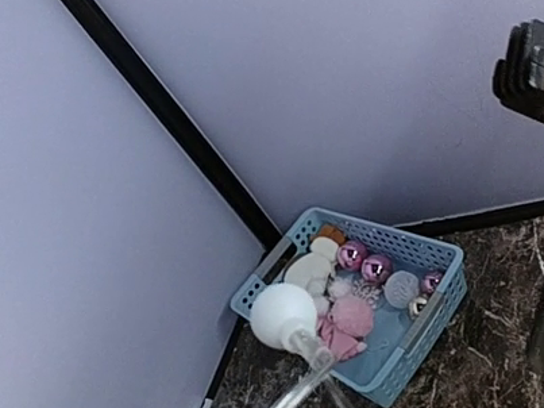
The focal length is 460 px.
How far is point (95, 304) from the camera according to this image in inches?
23.05

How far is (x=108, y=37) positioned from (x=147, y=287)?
0.39 metres

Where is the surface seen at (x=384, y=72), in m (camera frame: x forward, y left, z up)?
(0.591, -0.152, 0.174)

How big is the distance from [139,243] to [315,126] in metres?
0.32

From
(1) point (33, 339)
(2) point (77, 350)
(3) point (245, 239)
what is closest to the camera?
(1) point (33, 339)

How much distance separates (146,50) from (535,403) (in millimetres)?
714

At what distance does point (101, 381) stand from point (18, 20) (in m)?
0.51

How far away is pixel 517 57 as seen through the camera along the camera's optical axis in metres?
0.12

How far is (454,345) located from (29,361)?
20.60 inches

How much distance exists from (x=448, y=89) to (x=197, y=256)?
47.0 cm

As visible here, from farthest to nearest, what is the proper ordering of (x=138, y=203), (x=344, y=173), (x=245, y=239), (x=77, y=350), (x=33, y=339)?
(x=245, y=239)
(x=344, y=173)
(x=138, y=203)
(x=77, y=350)
(x=33, y=339)

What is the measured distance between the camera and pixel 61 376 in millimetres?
520

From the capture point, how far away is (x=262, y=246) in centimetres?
91.3

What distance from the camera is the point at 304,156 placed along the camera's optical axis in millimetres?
749

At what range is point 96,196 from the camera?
0.62 m

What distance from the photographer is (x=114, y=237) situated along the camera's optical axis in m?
0.63

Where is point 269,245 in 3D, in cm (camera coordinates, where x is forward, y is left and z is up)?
(91.0, 0.5, -8.1)

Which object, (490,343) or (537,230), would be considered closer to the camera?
(490,343)

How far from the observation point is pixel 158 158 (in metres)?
0.73

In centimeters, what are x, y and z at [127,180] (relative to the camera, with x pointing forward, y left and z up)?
(66.9, 21.6, 3.5)

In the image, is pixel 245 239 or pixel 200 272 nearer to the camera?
pixel 200 272

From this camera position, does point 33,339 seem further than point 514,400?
Yes

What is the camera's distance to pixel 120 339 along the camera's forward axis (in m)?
0.61
